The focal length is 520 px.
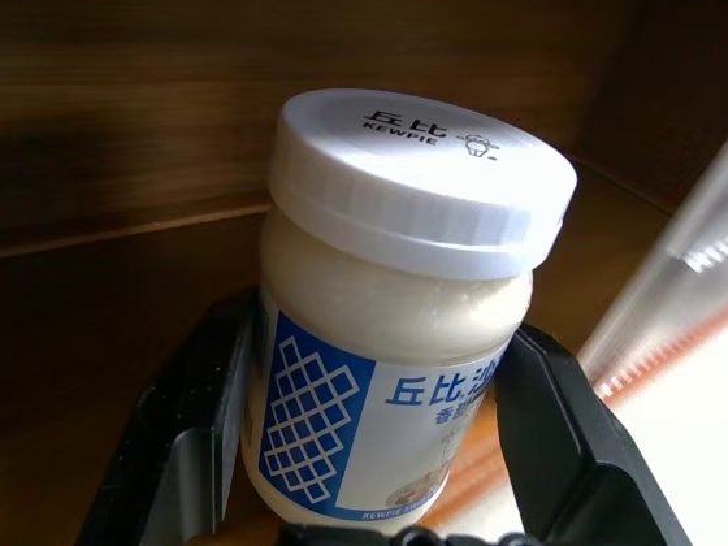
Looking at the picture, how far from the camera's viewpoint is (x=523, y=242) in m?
0.073

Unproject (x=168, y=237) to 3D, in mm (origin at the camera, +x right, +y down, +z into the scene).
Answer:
(-82, -15, 210)

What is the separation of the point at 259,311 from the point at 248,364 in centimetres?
1.0

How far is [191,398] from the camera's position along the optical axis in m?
0.072

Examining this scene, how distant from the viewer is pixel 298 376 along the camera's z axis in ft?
0.289

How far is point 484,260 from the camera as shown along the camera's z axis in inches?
2.82

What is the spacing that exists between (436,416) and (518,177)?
0.139 ft

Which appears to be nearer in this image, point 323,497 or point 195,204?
point 323,497

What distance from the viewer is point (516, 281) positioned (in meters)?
0.082

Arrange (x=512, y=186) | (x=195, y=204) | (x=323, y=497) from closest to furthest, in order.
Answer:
(x=512, y=186) → (x=323, y=497) → (x=195, y=204)

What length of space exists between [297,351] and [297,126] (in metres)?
0.036

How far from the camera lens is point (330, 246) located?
75mm

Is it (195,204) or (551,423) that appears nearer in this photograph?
(551,423)

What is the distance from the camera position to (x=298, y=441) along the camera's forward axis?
3.76 inches

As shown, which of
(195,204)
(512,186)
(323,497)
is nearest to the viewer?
(512,186)

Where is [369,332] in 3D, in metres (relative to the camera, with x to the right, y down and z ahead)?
(0.001, 0.009, 0.078)

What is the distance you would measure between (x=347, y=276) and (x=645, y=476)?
49mm

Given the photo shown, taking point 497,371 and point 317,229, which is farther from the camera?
point 497,371

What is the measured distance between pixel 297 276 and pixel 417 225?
22 millimetres

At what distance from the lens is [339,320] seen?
7.8cm

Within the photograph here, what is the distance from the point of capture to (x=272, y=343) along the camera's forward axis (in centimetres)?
9.1

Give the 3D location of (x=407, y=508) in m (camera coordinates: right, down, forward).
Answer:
(0.009, 0.049, 0.106)

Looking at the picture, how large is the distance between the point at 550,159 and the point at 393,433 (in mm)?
54
